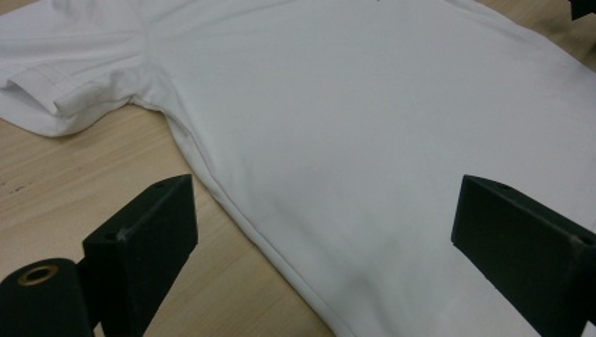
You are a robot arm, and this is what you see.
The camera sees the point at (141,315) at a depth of 7 centimeters.
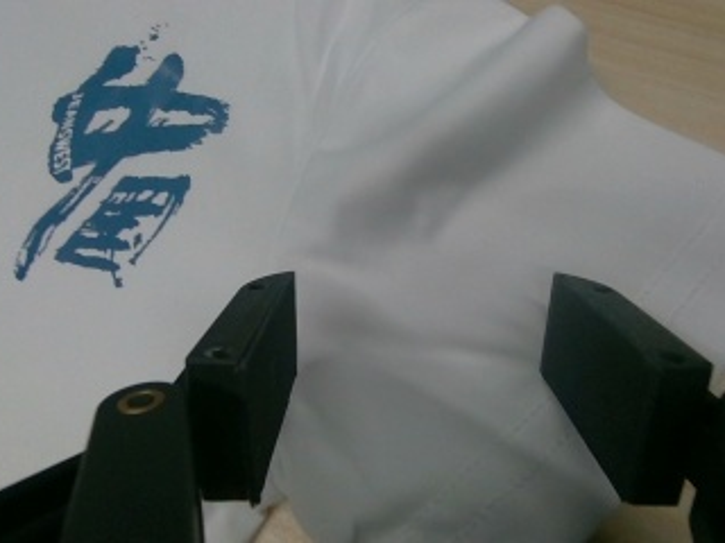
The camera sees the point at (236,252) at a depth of 13 centimeters.
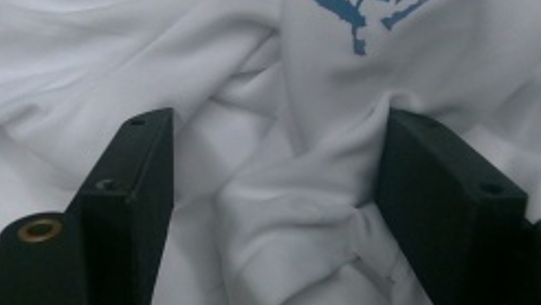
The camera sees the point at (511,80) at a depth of 9 centimeters.
